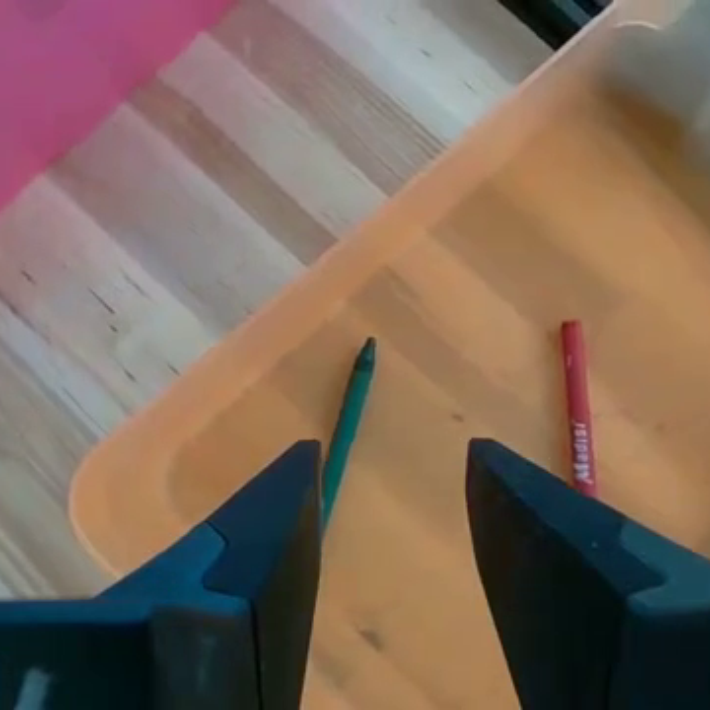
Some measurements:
### Printed on a clear overhead transparency and flipped over, which side of the green crayon @ 350,419 would the red crayon @ 578,403 show up on, right or left?
Left

### A vertical line starts at the photo's centre and slides sideways. To cross the orange bin @ 685,235 before reaching a side edge, which way should it slide, right or left?
Right

### To set a sponge in the opposite half of the image from the red crayon @ 578,403, should the robot put it in the right or left half?
Left

